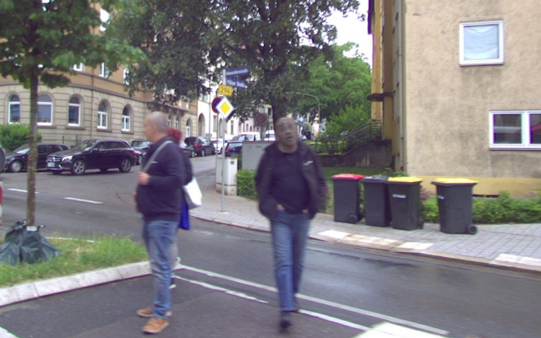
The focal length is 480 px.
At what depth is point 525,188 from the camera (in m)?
16.1

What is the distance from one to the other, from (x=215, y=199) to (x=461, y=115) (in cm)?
819

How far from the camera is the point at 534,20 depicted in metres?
15.9

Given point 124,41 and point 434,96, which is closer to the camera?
point 124,41

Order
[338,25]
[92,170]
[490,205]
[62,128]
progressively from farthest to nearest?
[62,128] > [92,170] > [338,25] > [490,205]

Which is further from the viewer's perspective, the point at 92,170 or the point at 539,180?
the point at 92,170

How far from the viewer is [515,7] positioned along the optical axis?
16.0 meters

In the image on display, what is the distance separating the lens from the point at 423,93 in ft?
54.1

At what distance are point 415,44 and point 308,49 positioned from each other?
11.2ft

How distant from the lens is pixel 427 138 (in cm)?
1650

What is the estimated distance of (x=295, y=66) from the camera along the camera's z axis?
16274 millimetres

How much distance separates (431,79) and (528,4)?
3487mm

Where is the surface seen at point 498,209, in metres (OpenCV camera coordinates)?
(4.99, 0.83, 11.86)

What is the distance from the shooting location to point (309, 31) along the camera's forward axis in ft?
51.1

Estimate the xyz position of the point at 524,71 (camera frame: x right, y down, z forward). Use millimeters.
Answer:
(7624, -2965, 15991)

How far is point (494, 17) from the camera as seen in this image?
1608cm

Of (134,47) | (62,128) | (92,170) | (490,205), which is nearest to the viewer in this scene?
(134,47)

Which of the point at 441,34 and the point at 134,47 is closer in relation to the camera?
the point at 134,47

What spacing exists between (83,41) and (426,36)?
13.7 metres

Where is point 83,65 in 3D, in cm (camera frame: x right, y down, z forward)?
(-200, -107, 485)

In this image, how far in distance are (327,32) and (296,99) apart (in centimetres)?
223

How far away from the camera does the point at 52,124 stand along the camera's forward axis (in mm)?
33545

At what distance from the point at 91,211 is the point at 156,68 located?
7242 millimetres
